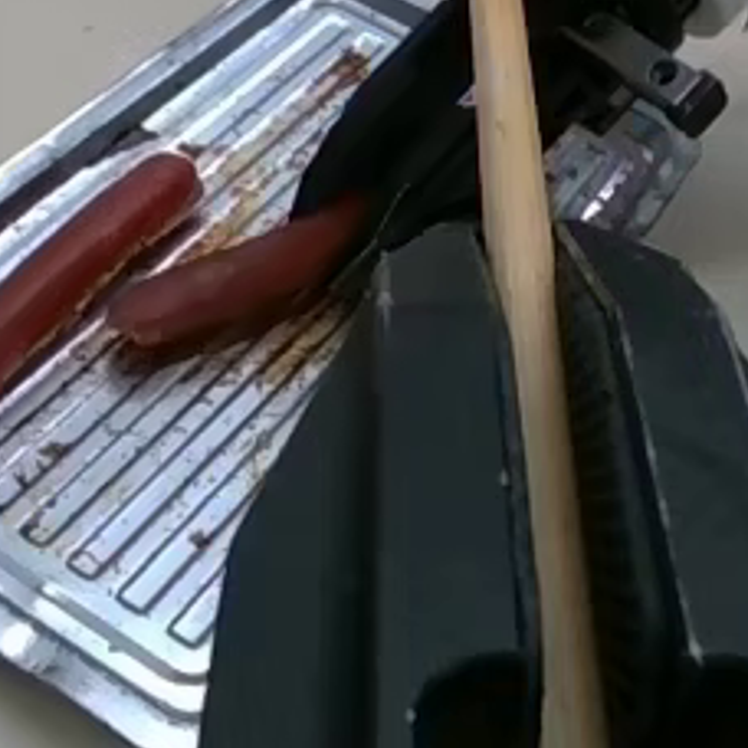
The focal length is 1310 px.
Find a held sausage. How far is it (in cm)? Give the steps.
Position in the image: (234, 287)
Endpoints: (122, 336), (360, 241)
Size in pixels = sqrt((360 - 122)^2 + (336 - 241)^2) = 256 px
Actual size ≈ 5.9 cm
Distance = focal length * actual size / size in pixels = 1310 * 5.9 / 256 = 30.2 cm
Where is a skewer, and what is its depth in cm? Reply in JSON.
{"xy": [513, 250], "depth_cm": 9.4}
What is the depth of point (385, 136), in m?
0.308
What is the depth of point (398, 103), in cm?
30.5
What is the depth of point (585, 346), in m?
0.080
